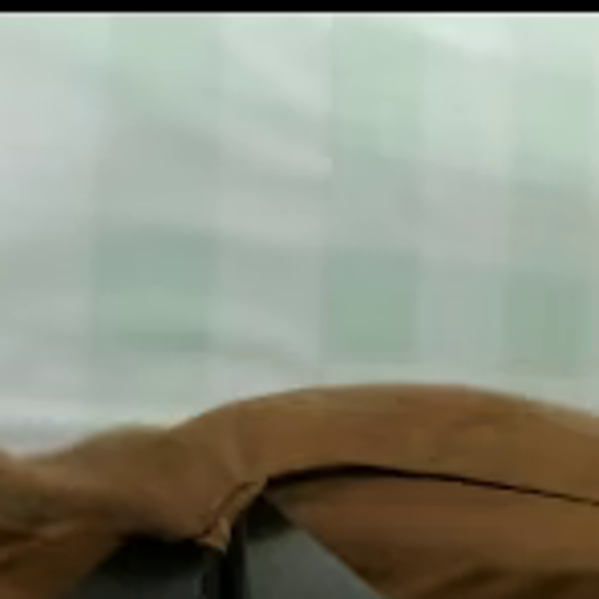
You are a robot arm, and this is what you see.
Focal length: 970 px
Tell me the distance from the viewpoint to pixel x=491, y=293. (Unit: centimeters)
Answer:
36.0 centimeters
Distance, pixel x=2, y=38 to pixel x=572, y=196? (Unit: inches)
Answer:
8.5 inches
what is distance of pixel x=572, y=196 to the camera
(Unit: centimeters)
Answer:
38.0 centimeters
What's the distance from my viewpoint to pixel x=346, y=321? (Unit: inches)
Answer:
13.0 inches
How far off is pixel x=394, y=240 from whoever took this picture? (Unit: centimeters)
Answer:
34.1 centimeters
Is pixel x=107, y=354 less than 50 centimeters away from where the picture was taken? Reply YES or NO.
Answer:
YES
